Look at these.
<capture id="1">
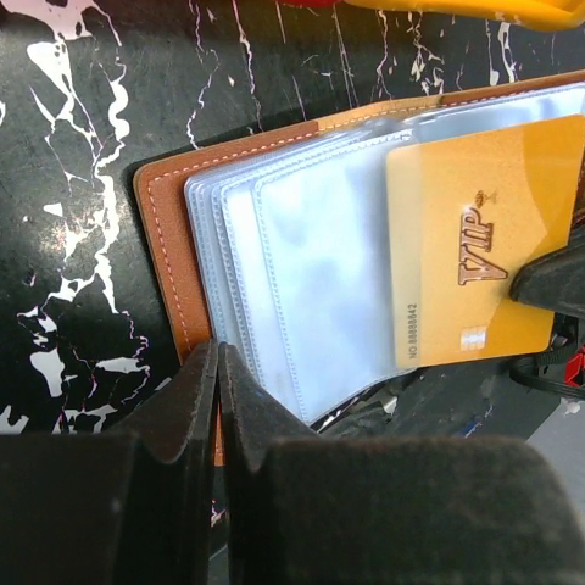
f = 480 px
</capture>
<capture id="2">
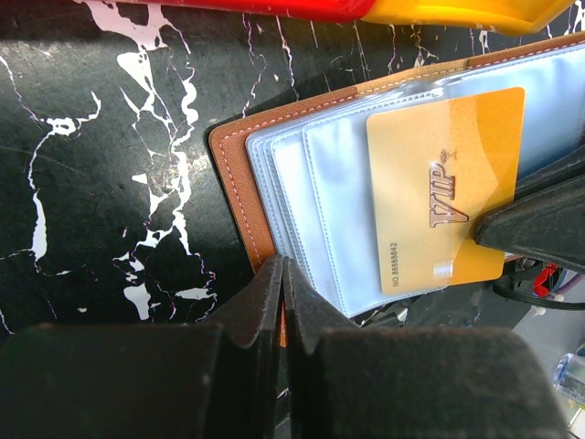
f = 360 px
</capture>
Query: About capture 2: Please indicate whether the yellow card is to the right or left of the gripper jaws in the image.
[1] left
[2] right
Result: 2
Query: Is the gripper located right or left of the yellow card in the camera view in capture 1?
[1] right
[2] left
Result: 2
